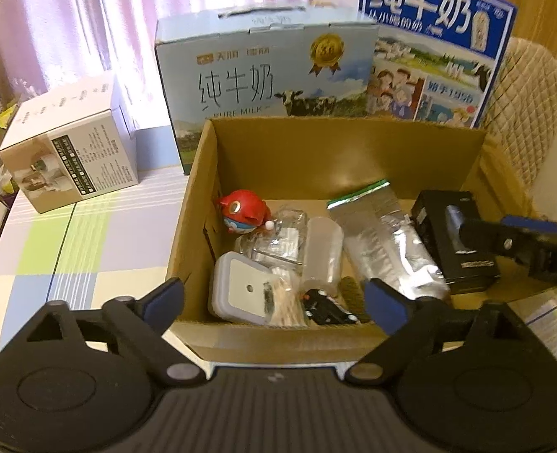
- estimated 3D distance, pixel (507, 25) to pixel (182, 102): 448 mm
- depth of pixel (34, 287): 311 mm
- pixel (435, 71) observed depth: 376 mm
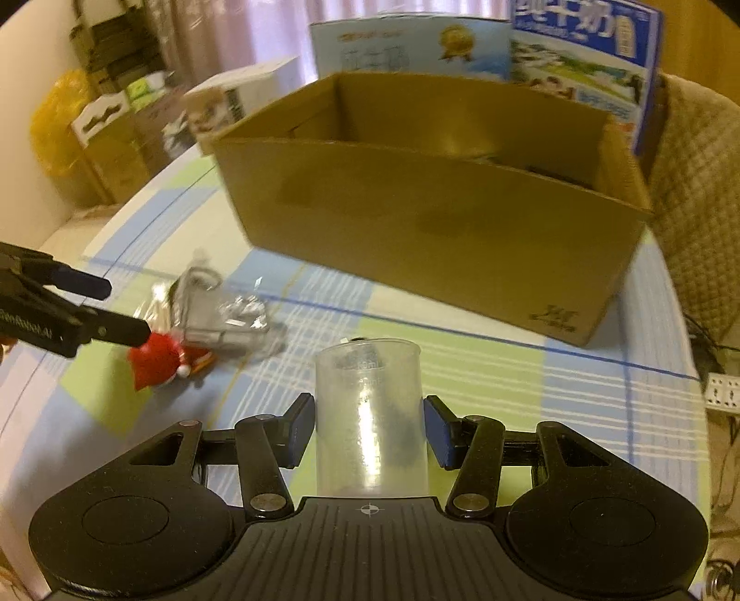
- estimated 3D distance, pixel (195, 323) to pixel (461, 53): 447 mm
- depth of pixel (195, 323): 239 mm
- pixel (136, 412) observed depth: 234 mm
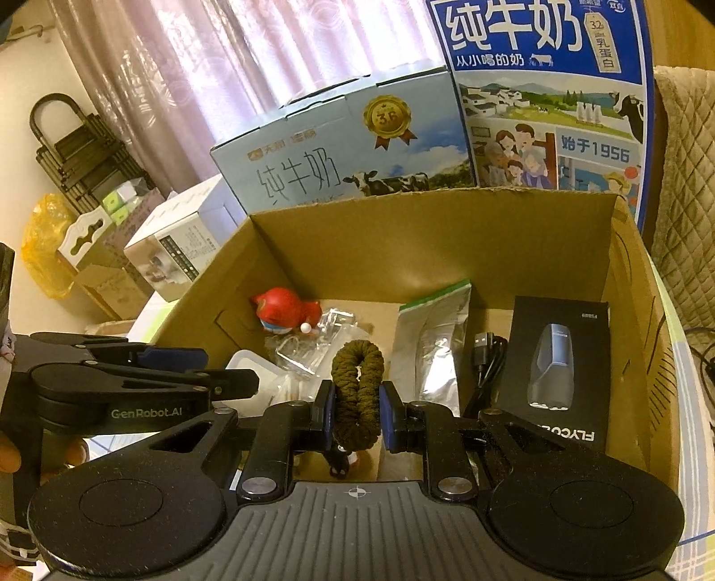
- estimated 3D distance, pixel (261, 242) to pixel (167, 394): 229 mm
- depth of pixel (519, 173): 330 mm
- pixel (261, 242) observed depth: 331 mm
